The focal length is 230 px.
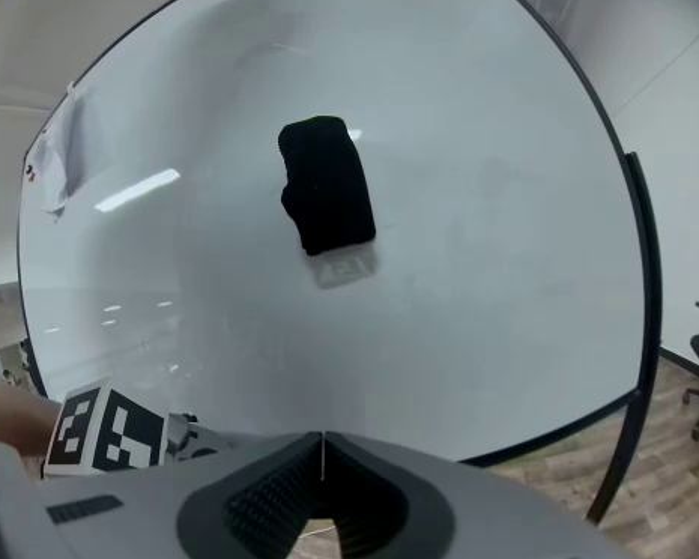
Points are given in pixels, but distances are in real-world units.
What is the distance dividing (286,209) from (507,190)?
0.651 ft

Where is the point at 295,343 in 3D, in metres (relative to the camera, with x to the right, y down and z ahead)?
(-0.050, 0.058, 0.199)

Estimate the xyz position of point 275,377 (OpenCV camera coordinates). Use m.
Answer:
(-0.072, 0.095, 0.199)

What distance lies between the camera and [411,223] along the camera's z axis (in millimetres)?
196

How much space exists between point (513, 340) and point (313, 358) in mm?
191

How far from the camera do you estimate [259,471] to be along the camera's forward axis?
2.05 inches

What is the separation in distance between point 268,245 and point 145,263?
165 millimetres

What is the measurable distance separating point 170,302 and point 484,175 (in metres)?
0.343

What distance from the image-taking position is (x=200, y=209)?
0.677ft

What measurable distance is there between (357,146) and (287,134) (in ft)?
0.203

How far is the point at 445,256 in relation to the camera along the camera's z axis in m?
0.194

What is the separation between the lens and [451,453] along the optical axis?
0.189 meters

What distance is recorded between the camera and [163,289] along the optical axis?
0.207 meters

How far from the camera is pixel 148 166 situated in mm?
212

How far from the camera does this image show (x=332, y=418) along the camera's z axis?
0.196m

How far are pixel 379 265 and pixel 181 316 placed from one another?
0.214 m

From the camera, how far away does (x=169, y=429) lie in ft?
0.376

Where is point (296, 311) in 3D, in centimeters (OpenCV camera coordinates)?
(-4.7, 2.9, 19.9)
